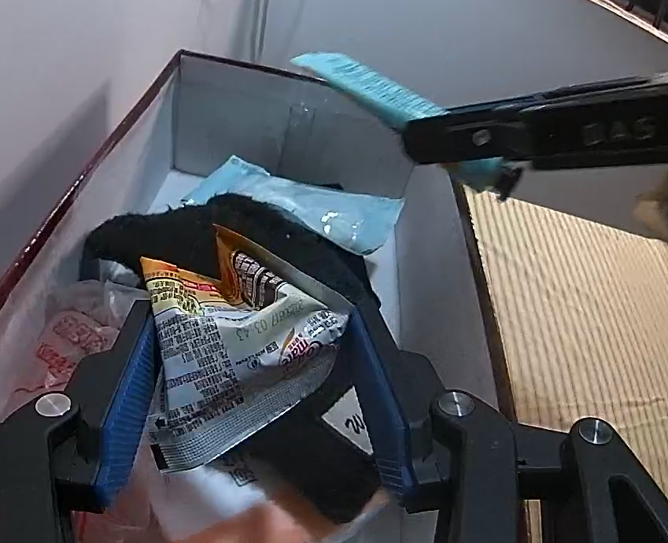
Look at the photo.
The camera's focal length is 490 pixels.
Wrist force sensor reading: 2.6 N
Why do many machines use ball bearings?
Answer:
Ball bearings reduce friction between moving parts so they turn more smoothly.
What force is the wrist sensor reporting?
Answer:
2.6 N
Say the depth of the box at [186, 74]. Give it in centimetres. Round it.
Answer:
The camera sees the box at [186, 74] at a depth of 30cm.
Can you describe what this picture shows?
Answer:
A robot gripper is at work over an open box holding crinkled packets, a fuzzy black item and some plastic packaging, while another black arm holds a light blue packet nearby.
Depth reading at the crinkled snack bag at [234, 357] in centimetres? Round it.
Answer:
The camera sees the crinkled snack bag at [234, 357] at a depth of 11cm.
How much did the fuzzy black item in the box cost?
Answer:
Can't tell from the photo.
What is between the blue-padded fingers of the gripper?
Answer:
A crinkled silver and orange packet with printed text is between them.
